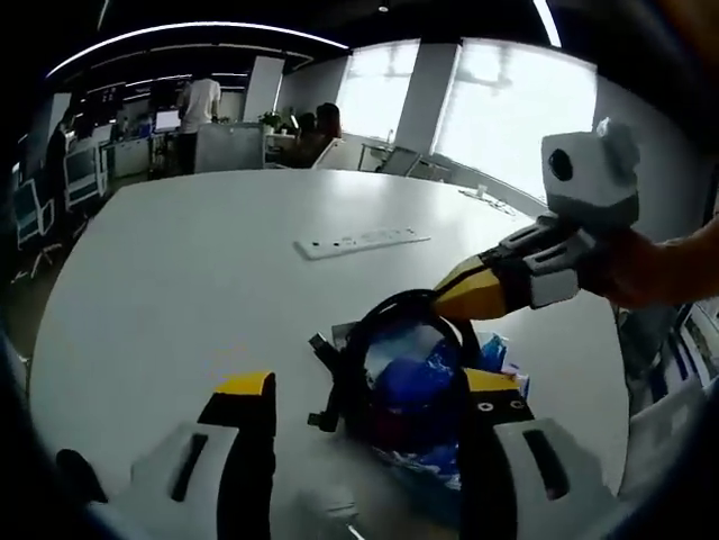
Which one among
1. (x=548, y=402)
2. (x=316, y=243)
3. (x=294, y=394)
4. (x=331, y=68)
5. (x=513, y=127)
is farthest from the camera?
(x=331, y=68)

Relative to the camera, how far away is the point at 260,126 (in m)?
1.178

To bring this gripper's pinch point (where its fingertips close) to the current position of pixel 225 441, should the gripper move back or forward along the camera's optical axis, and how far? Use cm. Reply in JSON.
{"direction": "back", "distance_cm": 7.4}

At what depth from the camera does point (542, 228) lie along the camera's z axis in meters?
0.141

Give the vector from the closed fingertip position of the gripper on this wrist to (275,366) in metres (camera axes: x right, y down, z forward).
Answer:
(-0.072, 0.031, 0.052)

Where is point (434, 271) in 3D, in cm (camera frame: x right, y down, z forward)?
(11.2, 0.5, 37.5)

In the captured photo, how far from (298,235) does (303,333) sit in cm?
20.4

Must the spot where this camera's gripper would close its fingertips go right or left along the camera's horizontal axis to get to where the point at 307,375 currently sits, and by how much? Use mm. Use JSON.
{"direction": "left", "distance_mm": 45}

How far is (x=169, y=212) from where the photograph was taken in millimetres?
348

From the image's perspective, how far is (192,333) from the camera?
0.171m

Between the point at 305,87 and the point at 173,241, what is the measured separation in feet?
19.709

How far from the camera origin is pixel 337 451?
0.417 ft

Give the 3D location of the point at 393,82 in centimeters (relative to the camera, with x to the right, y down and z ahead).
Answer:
(42.6, -279.3, 275.6)

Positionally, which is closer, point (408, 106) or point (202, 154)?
point (202, 154)

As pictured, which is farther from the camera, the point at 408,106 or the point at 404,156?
the point at 408,106

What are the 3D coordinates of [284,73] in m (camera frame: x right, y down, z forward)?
(-2.104, -5.066, 4.361)

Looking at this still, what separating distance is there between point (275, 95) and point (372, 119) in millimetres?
2984

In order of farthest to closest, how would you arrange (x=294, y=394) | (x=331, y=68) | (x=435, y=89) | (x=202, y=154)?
(x=331, y=68)
(x=435, y=89)
(x=202, y=154)
(x=294, y=394)

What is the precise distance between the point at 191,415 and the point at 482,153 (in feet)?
9.296

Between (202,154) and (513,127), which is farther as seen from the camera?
(513,127)

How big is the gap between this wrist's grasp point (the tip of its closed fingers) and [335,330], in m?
0.089

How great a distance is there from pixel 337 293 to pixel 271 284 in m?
0.079

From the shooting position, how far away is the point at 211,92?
1378mm

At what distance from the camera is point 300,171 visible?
2.611ft

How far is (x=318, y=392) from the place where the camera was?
16.6cm

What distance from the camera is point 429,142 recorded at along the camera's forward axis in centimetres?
255.2

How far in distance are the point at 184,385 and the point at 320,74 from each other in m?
5.772
